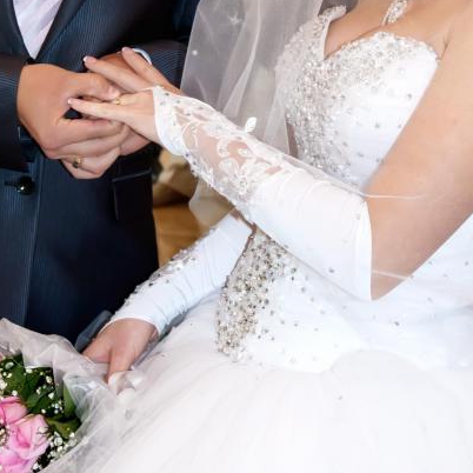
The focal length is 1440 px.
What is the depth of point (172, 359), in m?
1.49
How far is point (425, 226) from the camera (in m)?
1.30
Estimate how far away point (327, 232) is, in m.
1.33
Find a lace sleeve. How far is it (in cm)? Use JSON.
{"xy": [273, 191], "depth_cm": 134.4}
